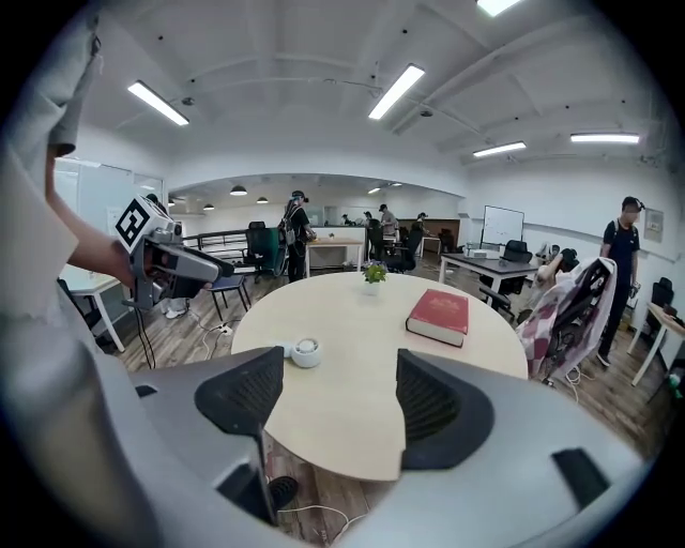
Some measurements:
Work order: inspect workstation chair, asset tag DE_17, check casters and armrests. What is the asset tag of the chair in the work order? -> DE_17
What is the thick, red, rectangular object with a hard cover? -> A book
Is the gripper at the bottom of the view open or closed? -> Open
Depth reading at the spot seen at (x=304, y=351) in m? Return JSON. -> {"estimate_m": 0.3}
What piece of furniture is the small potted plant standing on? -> A round table
